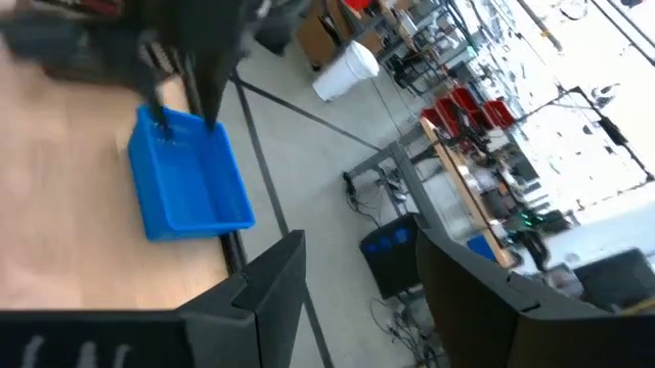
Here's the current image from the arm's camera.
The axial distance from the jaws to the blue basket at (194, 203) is 0.284 m.
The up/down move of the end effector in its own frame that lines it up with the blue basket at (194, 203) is 0.108 m down.
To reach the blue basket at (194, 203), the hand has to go left.
